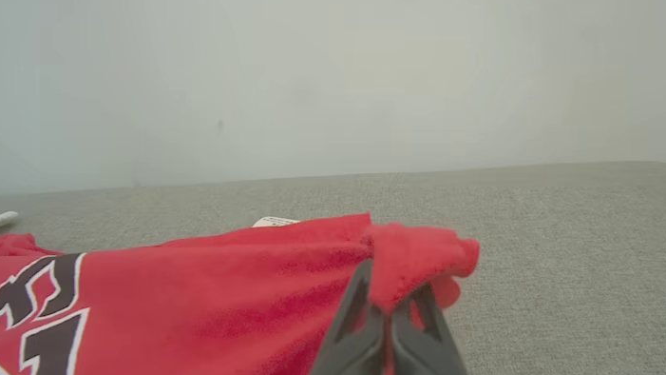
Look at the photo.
Prompt: Does the camera see point (390, 6) at a greater distance than point (480, 309)?
Response: Yes

Prompt: Need depth of point (54, 7) from the camera.
Response: 51.4 centimeters

Prompt: Find the distance between point (444, 102) and the camera.
Response: 52.3 centimeters

Prompt: depth of point (367, 112)
Response: 53.7 centimeters

